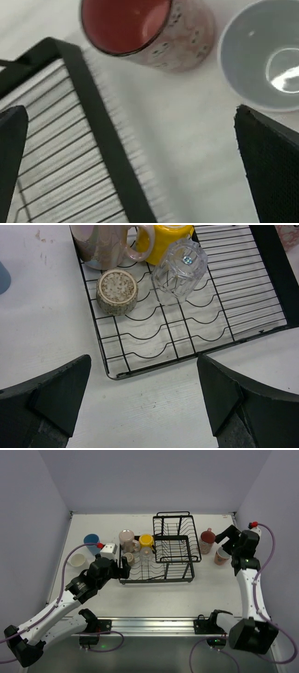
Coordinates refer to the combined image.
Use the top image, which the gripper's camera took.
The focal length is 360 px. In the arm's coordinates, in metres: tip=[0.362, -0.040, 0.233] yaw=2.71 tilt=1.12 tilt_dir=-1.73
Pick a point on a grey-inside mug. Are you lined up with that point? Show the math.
Grey-inside mug: at (282, 52)
Where the gripper would land if lowered vertically: (247, 114)
Offset right in the image ≈ 0.036 m
Offset up in the image ≈ 0.054 m
Image right, in the arm's axes = (cos(yaw), sin(yaw)) = (cos(2.71), sin(2.71)) = (-0.908, 0.418)
Image up, in the arm's axes = (-sin(yaw), cos(yaw)) = (-0.418, -0.908)
Move = offset right × image right + offset up × image up = 0.036 × (-0.908, 0.418) + 0.054 × (-0.418, -0.908) = (-0.055, -0.034) m
Target = tip + move = (0.362, -0.040) + (-0.055, -0.034) = (0.307, -0.074) m
Distance to move = √((-0.055)² + (-0.034)²) = 0.065 m
Lined up (within 0.02 m)? 0.065 ≥ 0.02, so no
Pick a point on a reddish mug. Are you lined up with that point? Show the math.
Reddish mug: at (148, 13)
Where the gripper would land if lowered vertically: (247, 114)
Offset right in the image ≈ -0.066 m
Offset up in the image ≈ 0.088 m
Image right, in the arm's axes = (cos(yaw), sin(yaw)) = (cos(2.71), sin(2.71)) = (-0.908, 0.418)
Image up, in the arm's axes = (-sin(yaw), cos(yaw)) = (-0.418, -0.908)
Move = offset right × image right + offset up × image up = -0.066 × (-0.908, 0.418) + 0.088 × (-0.418, -0.908) = (0.023, -0.107) m
Target = tip + move = (0.362, -0.040) + (0.023, -0.107) = (0.385, -0.147) m
Distance to move = √(0.023² + (-0.107)²) = 0.109 m
Lined up (within 0.02 m)? 0.109 ≥ 0.02, so no
